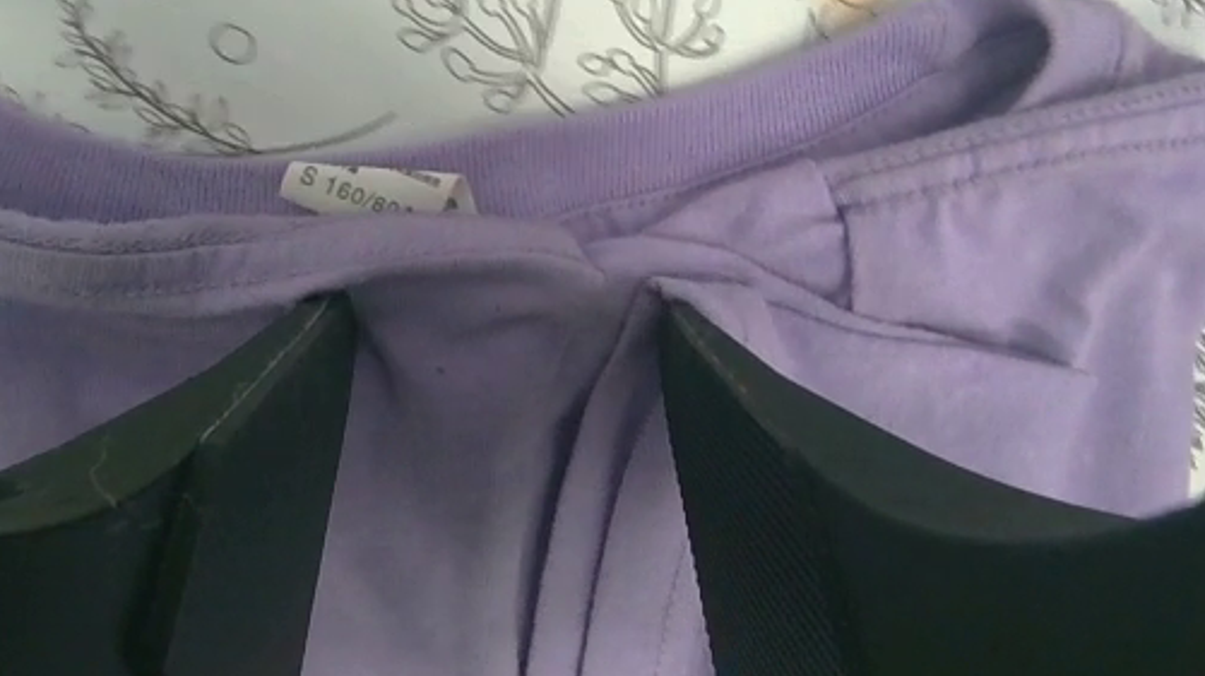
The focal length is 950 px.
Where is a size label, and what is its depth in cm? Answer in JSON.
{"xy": [378, 191], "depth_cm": 14.8}
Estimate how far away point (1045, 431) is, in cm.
16.3
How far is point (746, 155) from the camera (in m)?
0.155
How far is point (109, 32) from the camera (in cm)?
14.2
